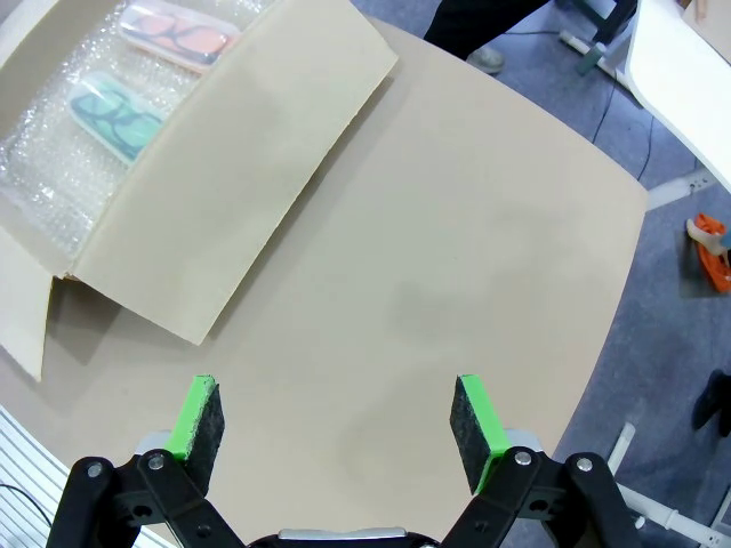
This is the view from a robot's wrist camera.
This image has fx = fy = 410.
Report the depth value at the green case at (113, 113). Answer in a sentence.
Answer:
The estimated depth of the green case at (113, 113) from the camera is 35.3 cm.
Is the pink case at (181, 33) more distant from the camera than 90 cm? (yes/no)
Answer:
No
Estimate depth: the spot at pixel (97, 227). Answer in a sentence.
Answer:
Seen from the camera, the spot at pixel (97, 227) lies at a depth of 26.1 cm.
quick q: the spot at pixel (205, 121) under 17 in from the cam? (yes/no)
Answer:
Yes
